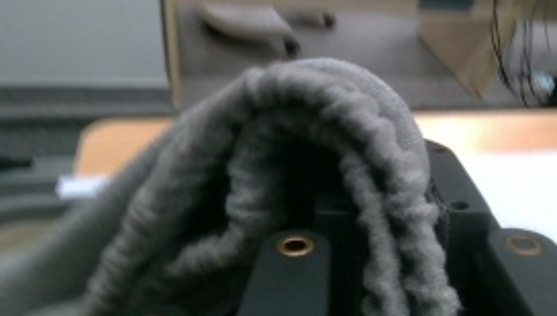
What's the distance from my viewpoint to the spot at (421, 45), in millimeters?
The spot at (421, 45) sits about 2007 mm away.
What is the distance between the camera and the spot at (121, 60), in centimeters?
Roughly 135 cm.
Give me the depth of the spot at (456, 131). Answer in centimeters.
I'd say 46 cm.
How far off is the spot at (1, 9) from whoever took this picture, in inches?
Maybe 47 in.
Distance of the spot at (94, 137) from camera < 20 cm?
No.
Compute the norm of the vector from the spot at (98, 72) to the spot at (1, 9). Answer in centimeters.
It's about 27 cm.
